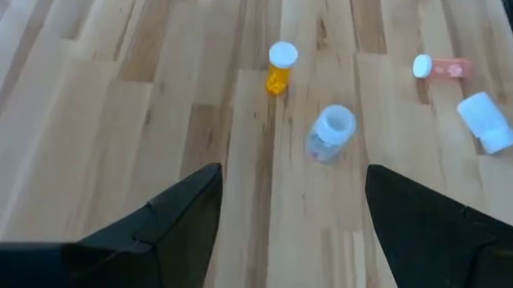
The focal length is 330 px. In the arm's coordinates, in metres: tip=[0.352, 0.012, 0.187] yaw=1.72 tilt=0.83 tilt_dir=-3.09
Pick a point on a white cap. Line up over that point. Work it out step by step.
White cap: pixel (283, 51)
Going straight down, the gripper lands at: (261, 248)
Error right in the image ≈ 0.015 m
Error up in the image ≈ 0.167 m
Image right, in the arm's axes = (cos(yaw), sin(yaw)) = (cos(1.72), sin(1.72)) = (-0.149, 0.989)
Image up, in the arm's axes = (-sin(yaw), cos(yaw)) = (-0.989, -0.149)
Move = error right * image right + error up * image up = 0.015 * (-0.149, 0.989) + 0.167 * (-0.989, -0.149) = (-0.167, -0.010) m
Target = tip + move = (0.352, 0.012) + (-0.167, -0.010) = (0.185, 0.002) m
Length of the move = sqrt((-0.167)^2 + (-0.010)^2) = 0.167 m
Lined up before the move (within 0.02 m)? 0.167 >= 0.02, so no
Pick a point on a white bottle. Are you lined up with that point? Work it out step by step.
White bottle: pixel (335, 125)
Going straight down, the gripper lands at: (261, 248)
Error right in the image ≈ 0.059 m
Error up in the image ≈ 0.094 m
Image right, in the arm's axes = (cos(yaw), sin(yaw)) = (cos(1.72), sin(1.72)) = (-0.149, 0.989)
Image up, in the arm's axes = (-sin(yaw), cos(yaw)) = (-0.989, -0.149)
Move = error right * image right + error up * image up = 0.059 * (-0.149, 0.989) + 0.094 * (-0.989, -0.149) = (-0.102, 0.044) m
Target = tip + move = (0.352, 0.012) + (-0.102, 0.044) = (0.250, 0.056) m
Length of the move = sqrt((-0.102)^2 + 0.044^2) = 0.111 m
Lined up (within 0.02 m)? 0.111 >= 0.02, so no
